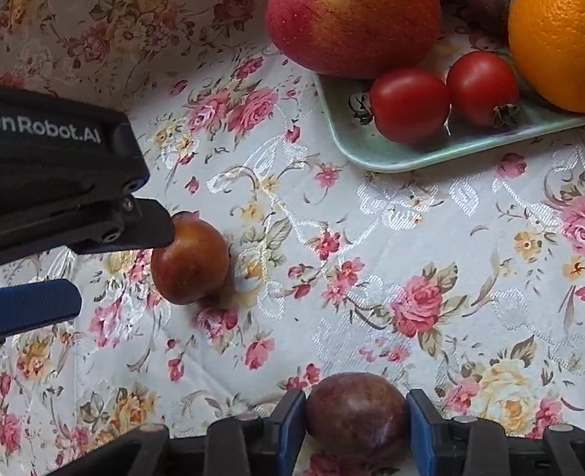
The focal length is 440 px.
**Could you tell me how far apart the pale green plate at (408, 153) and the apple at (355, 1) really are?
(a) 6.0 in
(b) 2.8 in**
b

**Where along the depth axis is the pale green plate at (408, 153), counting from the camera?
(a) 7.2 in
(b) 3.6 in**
a

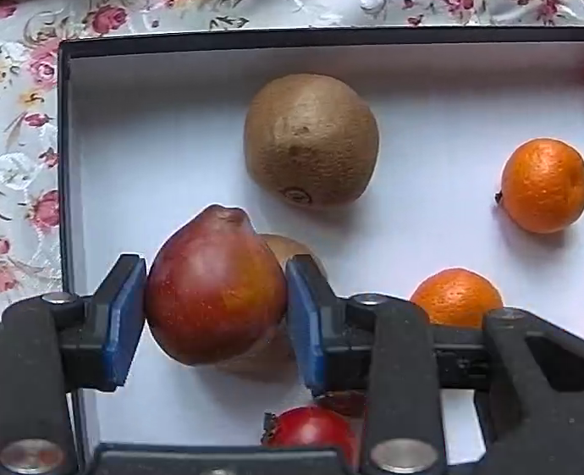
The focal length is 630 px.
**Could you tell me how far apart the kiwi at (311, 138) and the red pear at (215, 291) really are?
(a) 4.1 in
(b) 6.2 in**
a

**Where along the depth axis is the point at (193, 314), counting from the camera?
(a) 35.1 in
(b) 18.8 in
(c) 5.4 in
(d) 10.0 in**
c

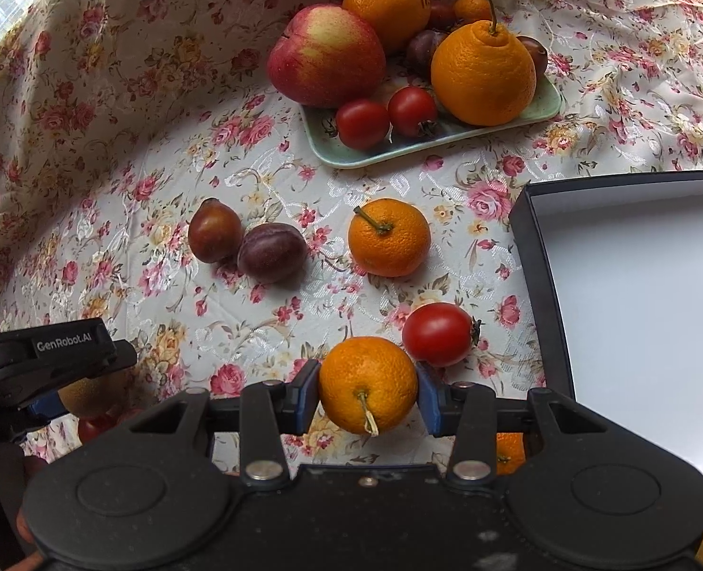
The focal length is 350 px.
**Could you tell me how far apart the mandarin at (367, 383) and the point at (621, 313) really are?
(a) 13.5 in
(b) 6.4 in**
b

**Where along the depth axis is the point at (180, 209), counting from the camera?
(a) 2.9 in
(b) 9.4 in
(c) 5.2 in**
b

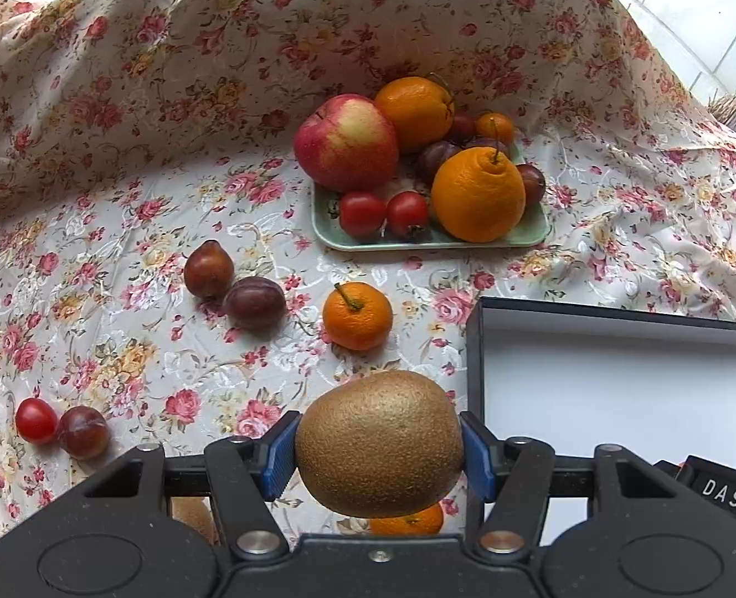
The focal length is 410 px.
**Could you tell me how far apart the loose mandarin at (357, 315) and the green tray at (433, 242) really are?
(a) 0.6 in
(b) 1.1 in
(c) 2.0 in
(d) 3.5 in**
d

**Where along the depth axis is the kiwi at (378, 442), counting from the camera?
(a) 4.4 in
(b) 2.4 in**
a

